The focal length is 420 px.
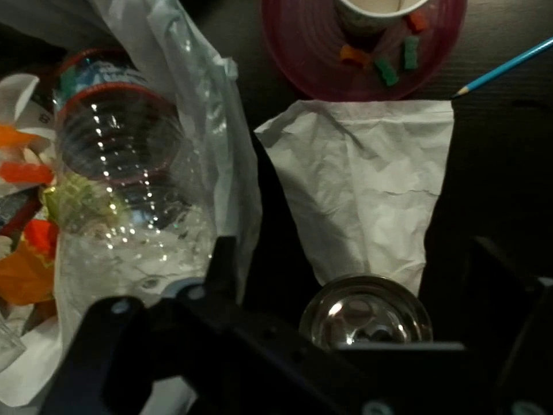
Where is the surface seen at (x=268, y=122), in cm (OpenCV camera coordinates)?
(-0.8, -8.6, 42.6)

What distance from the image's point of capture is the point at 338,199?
1.431 ft

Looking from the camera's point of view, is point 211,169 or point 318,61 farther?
point 318,61

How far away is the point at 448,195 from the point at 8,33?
39.1cm

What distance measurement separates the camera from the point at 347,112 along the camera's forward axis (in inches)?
16.06

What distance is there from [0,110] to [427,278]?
1.306 ft

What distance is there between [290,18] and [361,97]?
103 mm

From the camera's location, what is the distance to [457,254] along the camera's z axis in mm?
438

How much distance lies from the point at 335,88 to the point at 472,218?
0.625ft

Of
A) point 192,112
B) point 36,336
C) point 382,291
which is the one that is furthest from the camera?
point 382,291

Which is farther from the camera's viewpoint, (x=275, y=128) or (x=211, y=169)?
(x=275, y=128)

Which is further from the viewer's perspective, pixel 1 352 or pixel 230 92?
pixel 1 352

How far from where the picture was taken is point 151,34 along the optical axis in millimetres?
179

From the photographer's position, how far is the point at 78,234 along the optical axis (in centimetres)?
23.1

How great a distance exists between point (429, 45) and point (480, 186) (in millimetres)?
147

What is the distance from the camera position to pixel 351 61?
0.412 meters

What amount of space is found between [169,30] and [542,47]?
0.386 m

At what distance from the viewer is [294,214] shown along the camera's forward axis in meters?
0.446

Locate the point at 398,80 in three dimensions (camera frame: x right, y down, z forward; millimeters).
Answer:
(118, -122, 411)

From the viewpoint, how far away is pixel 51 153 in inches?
10.44

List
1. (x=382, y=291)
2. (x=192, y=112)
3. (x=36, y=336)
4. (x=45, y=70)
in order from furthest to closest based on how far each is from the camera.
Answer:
(x=382, y=291)
(x=36, y=336)
(x=45, y=70)
(x=192, y=112)

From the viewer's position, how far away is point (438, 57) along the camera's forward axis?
1.322 ft

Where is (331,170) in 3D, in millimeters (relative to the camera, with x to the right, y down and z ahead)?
(56, -37, 432)
